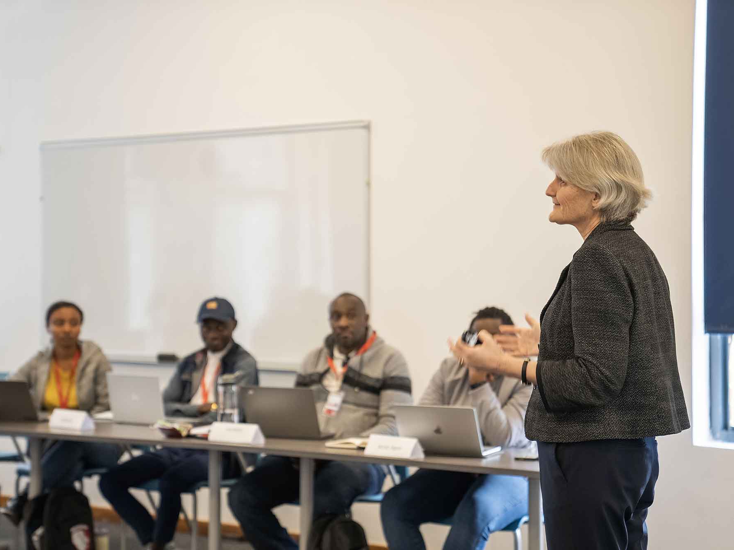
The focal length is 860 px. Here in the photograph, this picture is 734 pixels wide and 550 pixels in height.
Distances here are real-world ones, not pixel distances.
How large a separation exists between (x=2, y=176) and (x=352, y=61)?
2.53m

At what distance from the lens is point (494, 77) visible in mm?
4361

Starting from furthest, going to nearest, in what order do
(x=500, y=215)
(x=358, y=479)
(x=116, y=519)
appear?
(x=116, y=519), (x=500, y=215), (x=358, y=479)

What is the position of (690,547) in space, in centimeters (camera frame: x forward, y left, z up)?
(373, -140, -118)

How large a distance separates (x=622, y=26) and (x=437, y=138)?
1.05 metres

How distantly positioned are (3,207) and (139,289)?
120 cm

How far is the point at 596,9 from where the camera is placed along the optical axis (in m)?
4.10

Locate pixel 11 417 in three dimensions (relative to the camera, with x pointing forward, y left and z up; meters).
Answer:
(3.95, 1.64, -0.66)

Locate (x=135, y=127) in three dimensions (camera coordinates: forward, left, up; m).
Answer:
(5.29, 1.42, 0.91)

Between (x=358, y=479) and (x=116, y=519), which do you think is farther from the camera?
(x=116, y=519)

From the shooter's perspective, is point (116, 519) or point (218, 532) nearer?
point (218, 532)

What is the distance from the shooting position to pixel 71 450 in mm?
4164

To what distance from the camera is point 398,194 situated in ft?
15.0

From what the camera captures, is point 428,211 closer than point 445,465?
No

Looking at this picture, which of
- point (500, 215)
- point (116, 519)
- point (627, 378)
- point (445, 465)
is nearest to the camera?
point (627, 378)

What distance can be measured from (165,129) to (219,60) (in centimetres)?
53

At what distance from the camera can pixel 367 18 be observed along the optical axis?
184 inches

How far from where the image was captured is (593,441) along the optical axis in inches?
70.0

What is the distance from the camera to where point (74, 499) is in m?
3.87

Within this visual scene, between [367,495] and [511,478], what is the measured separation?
69 centimetres

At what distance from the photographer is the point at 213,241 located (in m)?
5.03

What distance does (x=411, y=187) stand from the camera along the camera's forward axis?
14.9ft

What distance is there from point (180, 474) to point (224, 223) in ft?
5.35
